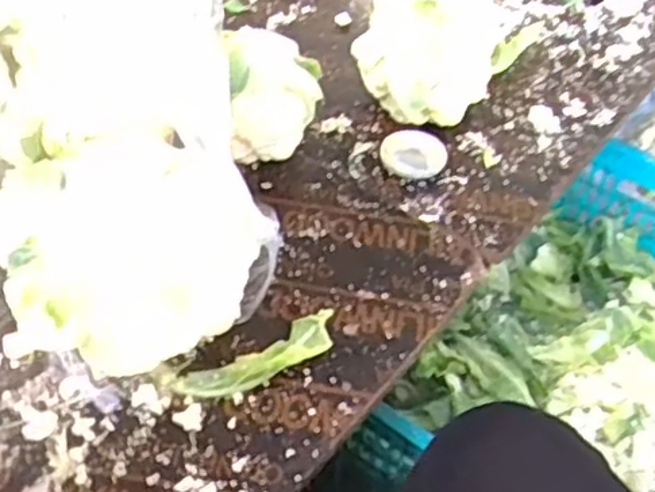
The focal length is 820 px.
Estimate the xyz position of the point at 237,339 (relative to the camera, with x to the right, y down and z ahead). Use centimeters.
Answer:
(-7.3, 7.6, 66.1)

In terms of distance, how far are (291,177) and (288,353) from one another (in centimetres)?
23.0

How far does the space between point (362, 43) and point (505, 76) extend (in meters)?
0.222

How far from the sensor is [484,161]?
2.857ft

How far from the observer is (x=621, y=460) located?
0.855 meters

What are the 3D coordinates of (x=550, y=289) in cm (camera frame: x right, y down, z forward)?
(30.0, 5.9, 108.9)

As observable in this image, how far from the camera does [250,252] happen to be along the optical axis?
0.589 m

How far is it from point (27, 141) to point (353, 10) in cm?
56.9

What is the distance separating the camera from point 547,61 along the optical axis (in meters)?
1.066

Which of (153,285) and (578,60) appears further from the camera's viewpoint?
(578,60)

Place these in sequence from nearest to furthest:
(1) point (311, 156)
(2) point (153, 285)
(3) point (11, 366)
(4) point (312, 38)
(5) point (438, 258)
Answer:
(2) point (153, 285)
(3) point (11, 366)
(5) point (438, 258)
(1) point (311, 156)
(4) point (312, 38)

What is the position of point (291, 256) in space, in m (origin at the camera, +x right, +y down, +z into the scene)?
(-0.033, 0.009, 0.736)

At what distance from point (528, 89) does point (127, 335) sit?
2.070ft

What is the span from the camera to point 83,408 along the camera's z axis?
606 millimetres

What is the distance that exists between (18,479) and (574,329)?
700mm

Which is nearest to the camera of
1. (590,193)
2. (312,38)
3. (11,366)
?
(11,366)

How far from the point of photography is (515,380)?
2.888ft

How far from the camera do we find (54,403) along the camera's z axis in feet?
2.013

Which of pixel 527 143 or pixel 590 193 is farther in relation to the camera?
pixel 590 193

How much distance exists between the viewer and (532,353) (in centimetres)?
93.1

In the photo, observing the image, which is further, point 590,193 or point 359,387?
point 590,193

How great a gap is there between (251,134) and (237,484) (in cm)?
33.0

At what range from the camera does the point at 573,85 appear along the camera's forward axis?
3.357 ft
